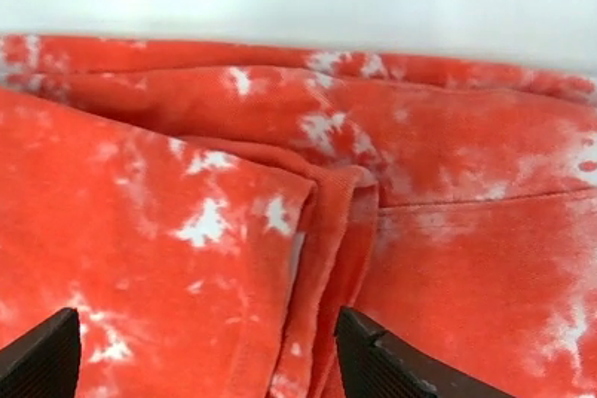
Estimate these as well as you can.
Going to the pocket and then back again, does the gripper move leftward first, in the camera's view?
no
Would nudging the camera leftward bring the pocket closer to the middle of the view?
no
